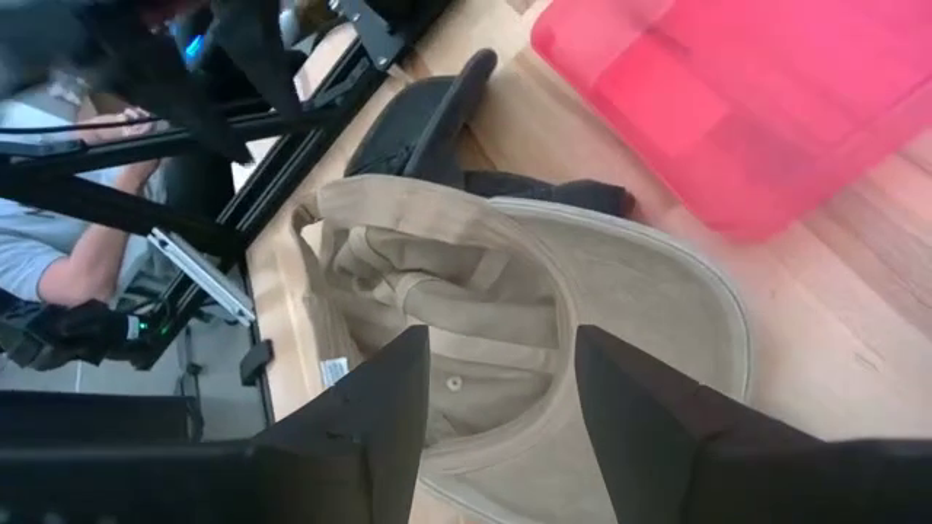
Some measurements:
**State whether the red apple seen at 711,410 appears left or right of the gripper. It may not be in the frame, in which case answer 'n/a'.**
n/a

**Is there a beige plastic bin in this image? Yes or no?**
no

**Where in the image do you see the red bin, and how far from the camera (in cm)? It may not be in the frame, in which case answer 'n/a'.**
743,101, 27.2 cm

